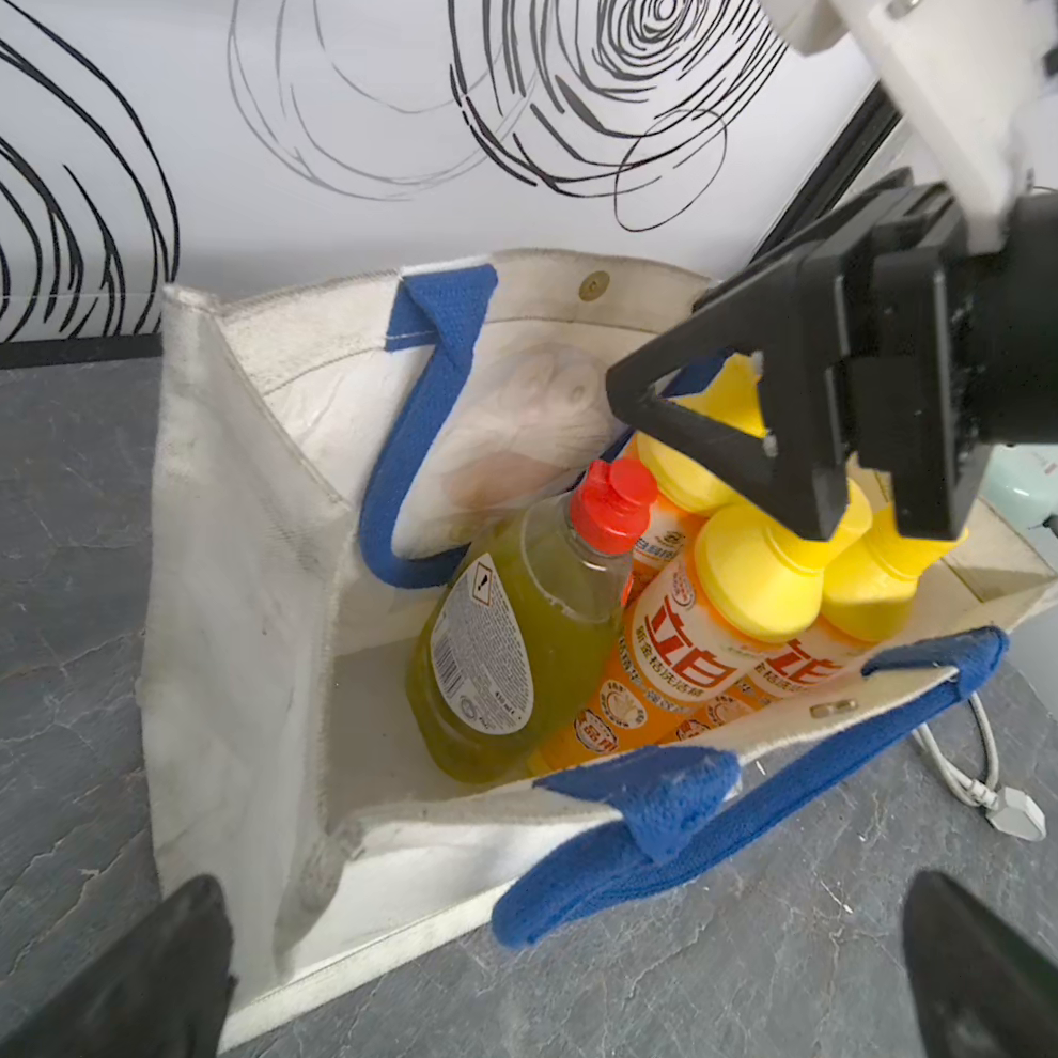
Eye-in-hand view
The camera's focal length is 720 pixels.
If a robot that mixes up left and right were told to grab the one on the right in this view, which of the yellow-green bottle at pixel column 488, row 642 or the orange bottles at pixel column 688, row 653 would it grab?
the yellow-green bottle
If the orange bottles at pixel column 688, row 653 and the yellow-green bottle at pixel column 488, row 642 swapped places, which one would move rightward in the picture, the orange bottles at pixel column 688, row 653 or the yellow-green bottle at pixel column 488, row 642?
the yellow-green bottle
